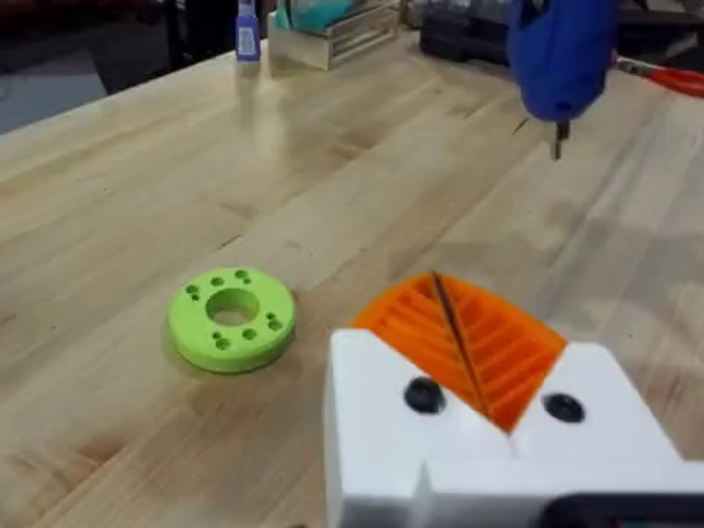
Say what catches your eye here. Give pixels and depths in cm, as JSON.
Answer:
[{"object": "green disc", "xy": [232, 319], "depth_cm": 38.6}]

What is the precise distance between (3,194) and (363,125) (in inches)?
15.43

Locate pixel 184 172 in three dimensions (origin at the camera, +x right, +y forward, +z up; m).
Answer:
(-0.172, 0.534, 0.094)

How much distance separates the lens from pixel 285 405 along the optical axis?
0.339 m

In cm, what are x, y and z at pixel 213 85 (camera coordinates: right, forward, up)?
(-18.3, 69.4, 23.5)

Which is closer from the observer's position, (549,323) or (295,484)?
(295,484)

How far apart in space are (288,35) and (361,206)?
37.8 cm

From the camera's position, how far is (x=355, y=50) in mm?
802

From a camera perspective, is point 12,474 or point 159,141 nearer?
point 12,474

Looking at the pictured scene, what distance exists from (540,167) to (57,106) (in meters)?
1.282

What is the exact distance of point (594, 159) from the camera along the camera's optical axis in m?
0.626

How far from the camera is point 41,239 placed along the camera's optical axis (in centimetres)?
43.6

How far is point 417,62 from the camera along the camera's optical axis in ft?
2.654

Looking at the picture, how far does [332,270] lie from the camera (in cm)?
44.2

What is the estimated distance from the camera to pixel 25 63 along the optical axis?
1514 millimetres

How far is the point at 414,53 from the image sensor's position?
834 millimetres

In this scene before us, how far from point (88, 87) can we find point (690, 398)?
1.560 metres

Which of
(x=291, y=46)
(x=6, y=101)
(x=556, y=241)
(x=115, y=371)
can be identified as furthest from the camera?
(x=6, y=101)
